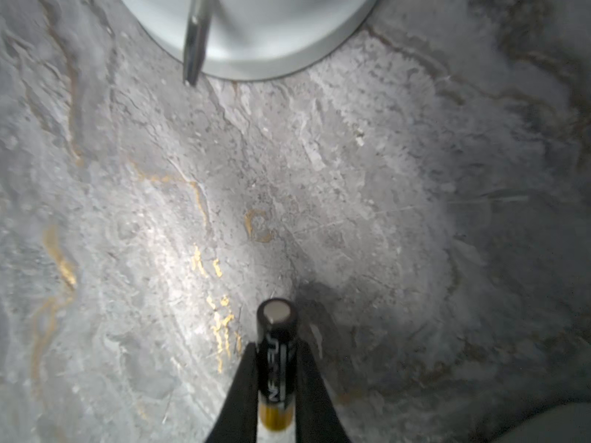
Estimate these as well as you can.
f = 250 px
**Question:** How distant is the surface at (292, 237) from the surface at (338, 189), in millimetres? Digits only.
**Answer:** 26

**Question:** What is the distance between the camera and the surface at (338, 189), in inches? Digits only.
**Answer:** 4.1

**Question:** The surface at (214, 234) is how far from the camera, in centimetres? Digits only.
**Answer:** 10.3

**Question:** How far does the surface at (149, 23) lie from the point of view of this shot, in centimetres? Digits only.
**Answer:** 9.2

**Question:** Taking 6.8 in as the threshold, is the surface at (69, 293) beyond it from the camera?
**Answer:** No.

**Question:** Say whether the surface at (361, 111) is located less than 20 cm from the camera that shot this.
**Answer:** Yes.

